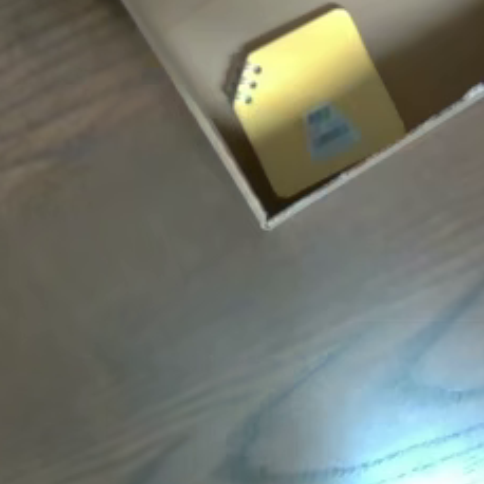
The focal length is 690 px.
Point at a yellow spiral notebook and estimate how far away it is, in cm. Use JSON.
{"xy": [318, 115], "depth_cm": 38.2}
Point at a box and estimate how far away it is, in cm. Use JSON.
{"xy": [468, 13], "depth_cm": 38.0}
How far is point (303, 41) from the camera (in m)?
0.378
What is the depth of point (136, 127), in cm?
40.3
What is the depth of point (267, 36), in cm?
39.0
